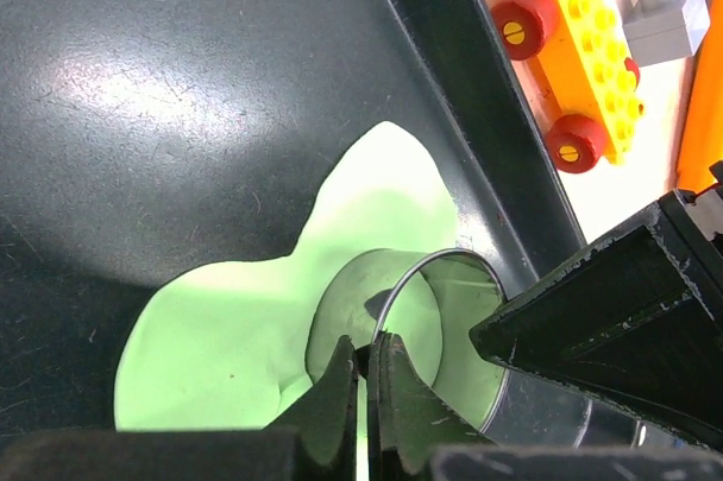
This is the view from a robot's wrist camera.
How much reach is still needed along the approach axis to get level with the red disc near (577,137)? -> 12.2 centimeters
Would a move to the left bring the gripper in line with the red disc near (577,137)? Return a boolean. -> false
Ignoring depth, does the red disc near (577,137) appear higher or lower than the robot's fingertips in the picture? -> higher
